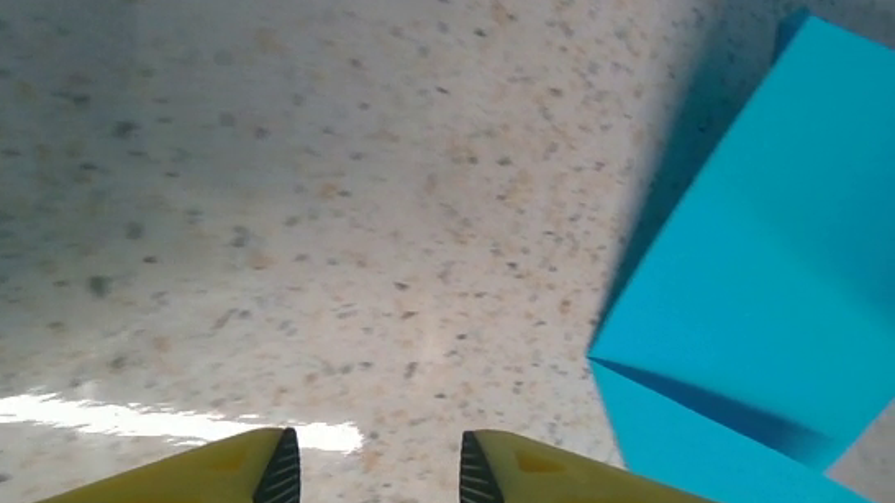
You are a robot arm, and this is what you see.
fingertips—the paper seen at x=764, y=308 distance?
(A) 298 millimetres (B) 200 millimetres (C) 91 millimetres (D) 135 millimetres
D
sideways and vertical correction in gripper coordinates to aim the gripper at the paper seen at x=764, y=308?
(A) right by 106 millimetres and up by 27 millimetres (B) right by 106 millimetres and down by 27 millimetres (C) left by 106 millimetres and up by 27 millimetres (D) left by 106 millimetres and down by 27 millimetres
B
